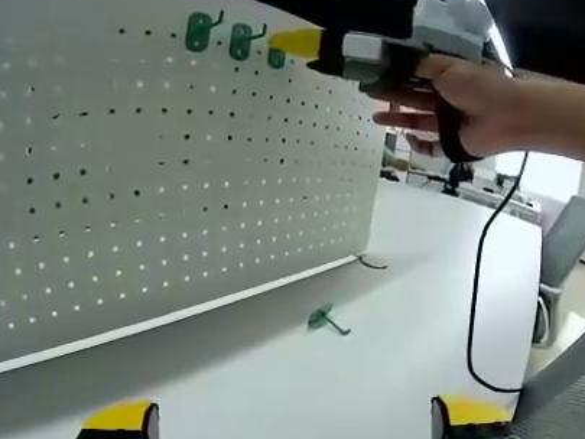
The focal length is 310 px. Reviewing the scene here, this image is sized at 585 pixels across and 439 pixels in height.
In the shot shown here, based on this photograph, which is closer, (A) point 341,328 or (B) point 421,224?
(A) point 341,328

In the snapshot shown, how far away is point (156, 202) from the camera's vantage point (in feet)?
0.926

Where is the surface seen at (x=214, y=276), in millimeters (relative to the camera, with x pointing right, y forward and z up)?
(-94, 355, -67)

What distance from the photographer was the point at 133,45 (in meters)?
0.218

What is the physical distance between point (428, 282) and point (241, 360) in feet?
1.217

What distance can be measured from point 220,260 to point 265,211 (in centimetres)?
8.3

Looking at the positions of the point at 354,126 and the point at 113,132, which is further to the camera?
the point at 354,126

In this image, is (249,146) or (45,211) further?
(249,146)

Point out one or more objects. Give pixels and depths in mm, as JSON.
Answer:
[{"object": "pegboard", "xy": [116, 153], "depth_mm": 240}]

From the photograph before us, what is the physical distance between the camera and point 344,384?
257 mm

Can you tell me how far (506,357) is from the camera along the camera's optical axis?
297 millimetres

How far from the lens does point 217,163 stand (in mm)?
319

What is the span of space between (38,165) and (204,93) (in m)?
0.174

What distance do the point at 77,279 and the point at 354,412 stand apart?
0.285m

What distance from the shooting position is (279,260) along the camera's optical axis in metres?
0.428

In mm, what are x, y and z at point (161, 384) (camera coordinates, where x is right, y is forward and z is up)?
(-120, 228, -145)

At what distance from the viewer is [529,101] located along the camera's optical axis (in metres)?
0.168

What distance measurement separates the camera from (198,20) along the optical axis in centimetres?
25.1
